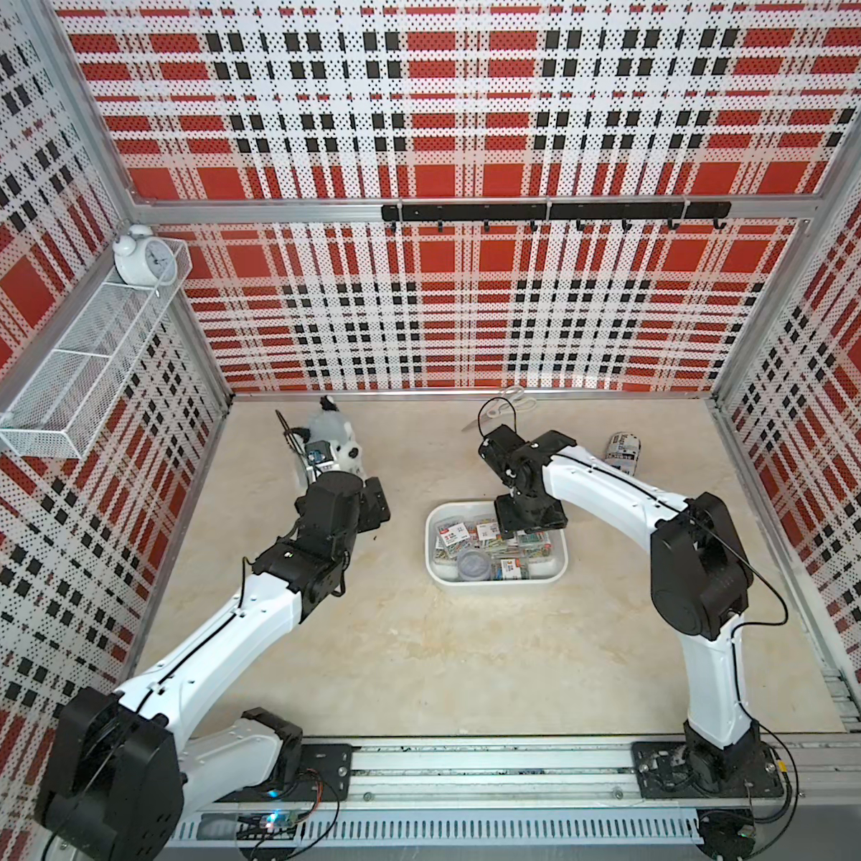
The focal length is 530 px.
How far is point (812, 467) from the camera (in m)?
0.979
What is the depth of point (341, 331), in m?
1.155
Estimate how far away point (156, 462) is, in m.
1.009
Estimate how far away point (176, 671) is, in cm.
45.4
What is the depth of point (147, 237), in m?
0.839
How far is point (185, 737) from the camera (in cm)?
44.1
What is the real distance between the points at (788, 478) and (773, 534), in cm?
11.6
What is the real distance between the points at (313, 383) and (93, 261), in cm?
51.5
